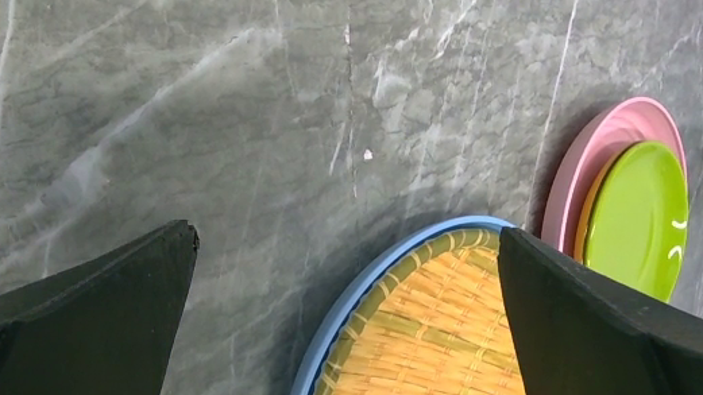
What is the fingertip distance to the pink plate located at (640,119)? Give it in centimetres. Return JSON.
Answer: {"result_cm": 32.7}
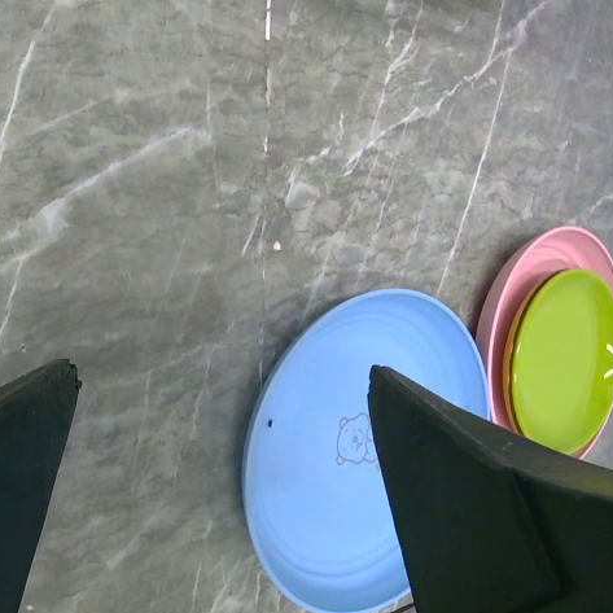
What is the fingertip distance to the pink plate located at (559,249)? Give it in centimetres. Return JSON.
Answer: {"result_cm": 36.8}
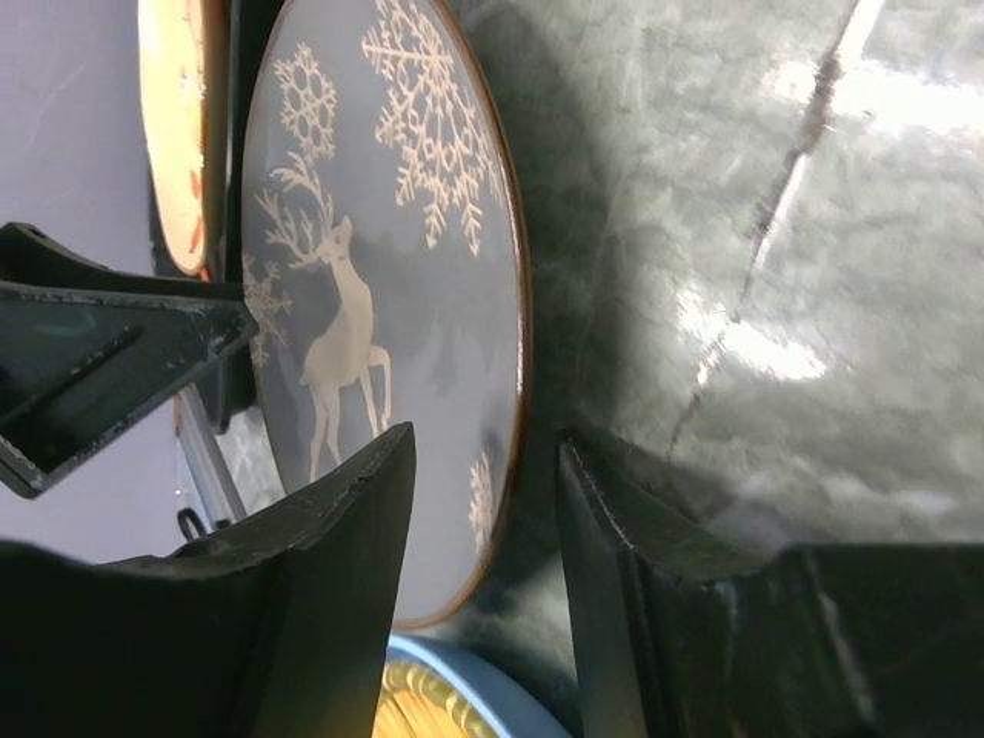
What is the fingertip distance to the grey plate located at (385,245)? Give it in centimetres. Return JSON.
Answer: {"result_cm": 8.6}
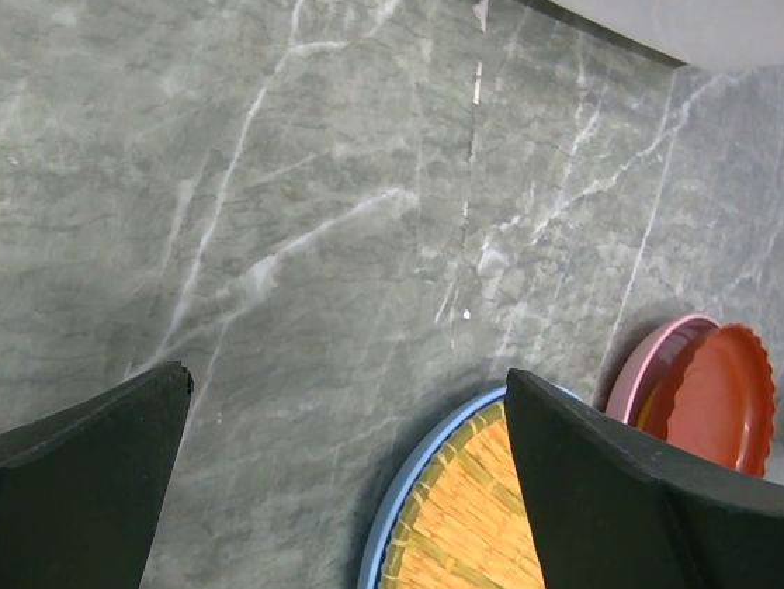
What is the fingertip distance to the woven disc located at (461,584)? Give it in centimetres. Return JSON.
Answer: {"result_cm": 19.8}
